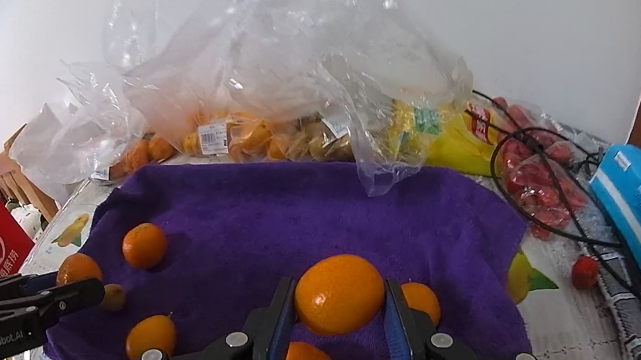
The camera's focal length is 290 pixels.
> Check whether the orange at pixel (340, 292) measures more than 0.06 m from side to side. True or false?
False.
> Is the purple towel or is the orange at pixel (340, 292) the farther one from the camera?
The purple towel.
